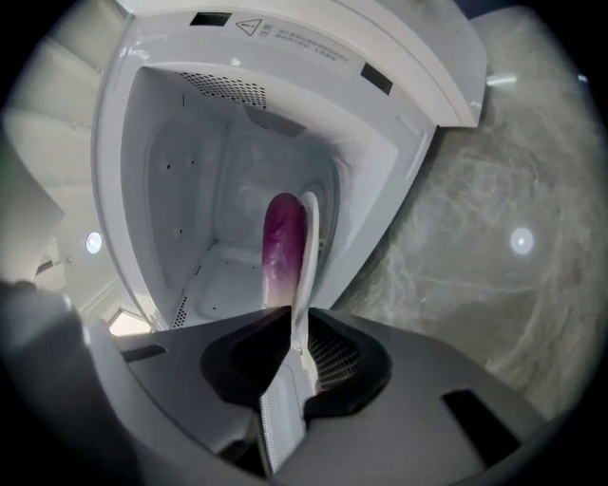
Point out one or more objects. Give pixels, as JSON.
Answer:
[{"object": "white plate", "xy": [305, 256]}, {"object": "purple eggplant", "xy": [280, 247]}]

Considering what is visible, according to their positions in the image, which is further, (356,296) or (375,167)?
(356,296)

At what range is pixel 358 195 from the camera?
0.11 m

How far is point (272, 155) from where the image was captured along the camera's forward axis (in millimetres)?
258

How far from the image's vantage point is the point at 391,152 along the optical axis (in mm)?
81

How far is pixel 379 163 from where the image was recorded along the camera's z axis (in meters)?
0.09

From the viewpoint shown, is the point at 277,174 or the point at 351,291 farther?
the point at 277,174

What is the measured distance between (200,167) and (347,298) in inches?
12.17

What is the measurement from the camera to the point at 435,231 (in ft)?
0.29

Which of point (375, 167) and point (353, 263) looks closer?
point (375, 167)

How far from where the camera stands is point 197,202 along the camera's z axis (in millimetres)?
231

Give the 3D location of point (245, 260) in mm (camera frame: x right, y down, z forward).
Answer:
(-149, 53, 356)

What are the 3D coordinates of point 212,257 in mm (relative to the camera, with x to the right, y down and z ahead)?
(-215, 41, 306)

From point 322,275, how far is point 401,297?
0.250ft

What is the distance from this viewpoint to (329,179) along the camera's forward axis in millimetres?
164

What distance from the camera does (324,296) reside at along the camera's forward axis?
0.499 feet

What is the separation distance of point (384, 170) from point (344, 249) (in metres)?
0.07

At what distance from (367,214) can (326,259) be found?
0.190 feet
